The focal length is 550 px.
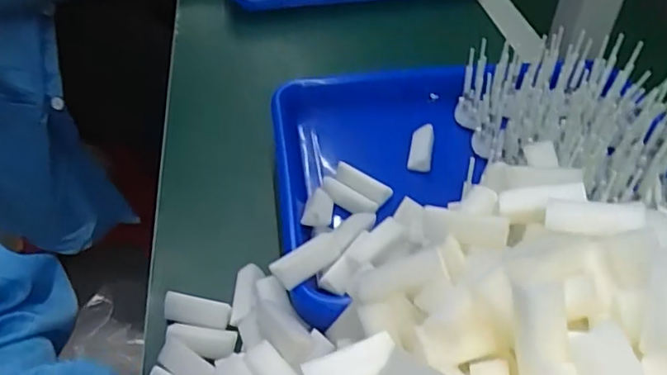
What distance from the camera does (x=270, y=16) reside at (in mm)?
725

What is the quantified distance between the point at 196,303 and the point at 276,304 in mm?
72

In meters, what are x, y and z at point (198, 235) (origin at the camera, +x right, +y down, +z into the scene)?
(-0.222, 0.079, 0.902)

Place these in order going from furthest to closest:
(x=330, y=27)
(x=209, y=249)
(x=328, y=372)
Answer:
(x=209, y=249)
(x=330, y=27)
(x=328, y=372)

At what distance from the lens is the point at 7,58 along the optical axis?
2.838 feet

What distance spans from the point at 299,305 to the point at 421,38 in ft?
1.506

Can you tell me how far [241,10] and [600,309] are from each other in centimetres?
61.8

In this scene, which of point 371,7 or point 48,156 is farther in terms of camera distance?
point 48,156

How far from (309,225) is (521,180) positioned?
0.146 meters

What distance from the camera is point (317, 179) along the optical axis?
431 mm

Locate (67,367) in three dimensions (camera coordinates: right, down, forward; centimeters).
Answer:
(-13.8, 9.4, 28.5)

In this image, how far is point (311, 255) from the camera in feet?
1.178

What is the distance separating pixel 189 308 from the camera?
0.386 m

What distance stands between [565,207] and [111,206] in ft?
2.943

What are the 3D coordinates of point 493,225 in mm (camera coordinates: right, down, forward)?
(86, 21, 297)

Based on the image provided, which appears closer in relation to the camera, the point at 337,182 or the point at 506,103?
the point at 337,182

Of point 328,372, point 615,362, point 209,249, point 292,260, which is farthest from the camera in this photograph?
point 209,249

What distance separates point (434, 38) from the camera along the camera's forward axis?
0.688m

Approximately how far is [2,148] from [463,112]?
83.6cm

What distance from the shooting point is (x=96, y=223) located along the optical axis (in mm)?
1030

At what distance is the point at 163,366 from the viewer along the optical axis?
1.157 ft

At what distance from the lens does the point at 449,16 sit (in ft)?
2.307

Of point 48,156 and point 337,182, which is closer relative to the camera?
point 337,182
